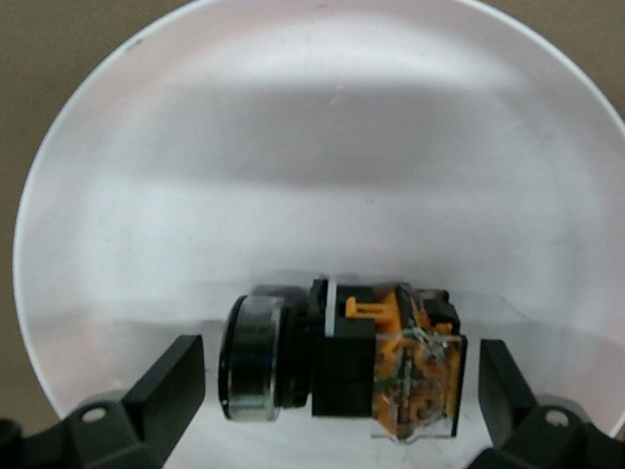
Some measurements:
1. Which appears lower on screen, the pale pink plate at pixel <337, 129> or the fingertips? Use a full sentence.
In the image, the fingertips appear lower than the pale pink plate at pixel <337, 129>.
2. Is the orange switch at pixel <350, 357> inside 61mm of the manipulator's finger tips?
yes
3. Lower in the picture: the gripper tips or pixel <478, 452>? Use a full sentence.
Pixel <478, 452> is lower in the picture.
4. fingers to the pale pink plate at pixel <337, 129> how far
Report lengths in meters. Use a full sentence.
Distance from the claw tips to the pale pink plate at pixel <337, 129> is estimated at 0.08m.
